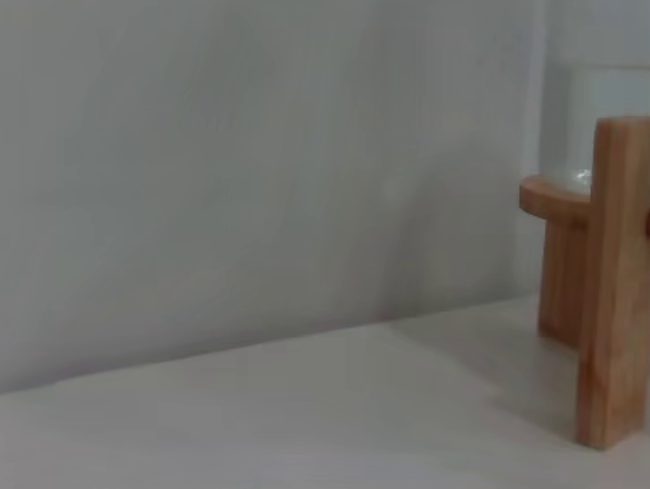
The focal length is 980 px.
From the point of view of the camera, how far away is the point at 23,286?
0.479 meters

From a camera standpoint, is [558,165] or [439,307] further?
[439,307]

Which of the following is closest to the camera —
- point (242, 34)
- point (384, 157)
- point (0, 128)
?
point (0, 128)

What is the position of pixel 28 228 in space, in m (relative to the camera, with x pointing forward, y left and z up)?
(0.474, 0.146, 0.008)

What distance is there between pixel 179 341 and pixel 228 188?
89mm

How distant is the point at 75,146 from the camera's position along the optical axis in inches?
18.92

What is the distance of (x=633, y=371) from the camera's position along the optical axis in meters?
0.441

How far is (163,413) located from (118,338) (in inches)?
3.17

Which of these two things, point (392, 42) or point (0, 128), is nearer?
point (0, 128)

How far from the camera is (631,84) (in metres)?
0.447

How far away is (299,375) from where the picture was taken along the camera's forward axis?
508mm

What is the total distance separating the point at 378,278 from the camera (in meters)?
0.614

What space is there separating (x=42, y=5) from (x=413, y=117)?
0.243m

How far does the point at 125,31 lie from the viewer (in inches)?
19.07

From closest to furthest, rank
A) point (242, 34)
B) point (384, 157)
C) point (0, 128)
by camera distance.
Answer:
point (0, 128) → point (242, 34) → point (384, 157)

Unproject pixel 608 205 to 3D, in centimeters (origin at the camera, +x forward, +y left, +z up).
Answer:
(41.5, -11.6, 1.6)

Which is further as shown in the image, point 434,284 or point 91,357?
point 434,284

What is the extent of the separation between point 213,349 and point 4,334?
0.400ft

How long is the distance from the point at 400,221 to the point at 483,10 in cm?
14.3

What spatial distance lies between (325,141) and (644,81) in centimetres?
19.0

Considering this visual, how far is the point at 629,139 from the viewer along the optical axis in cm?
40.9

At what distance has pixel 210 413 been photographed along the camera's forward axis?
0.452 metres

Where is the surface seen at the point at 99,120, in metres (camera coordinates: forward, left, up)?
(0.485, 0.113, 0.062)
